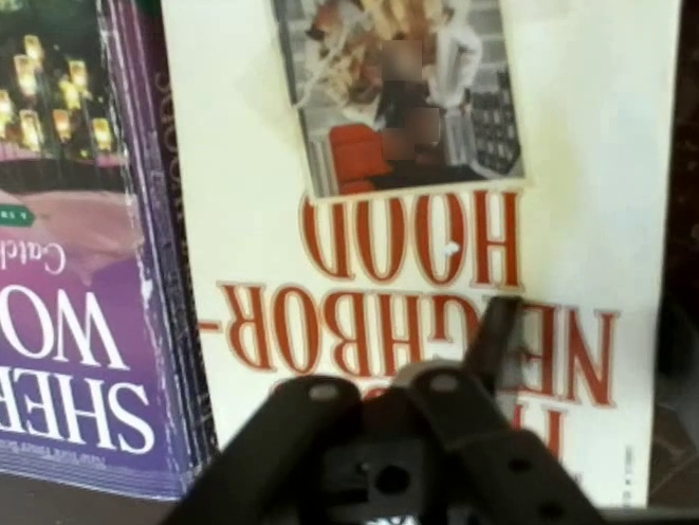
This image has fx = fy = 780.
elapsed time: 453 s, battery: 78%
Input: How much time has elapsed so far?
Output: The elapsed time is 453 s.
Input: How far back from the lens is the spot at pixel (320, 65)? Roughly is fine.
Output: approximately 155 millimeters
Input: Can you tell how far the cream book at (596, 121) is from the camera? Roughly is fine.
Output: approximately 138 millimeters
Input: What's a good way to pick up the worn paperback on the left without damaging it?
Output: Grip it gently by the spine.
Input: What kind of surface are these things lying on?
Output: A dark brown surface.
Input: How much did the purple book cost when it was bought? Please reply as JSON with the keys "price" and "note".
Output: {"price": null, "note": "The photo doesn't show what was paid for it, so I can't tell."}
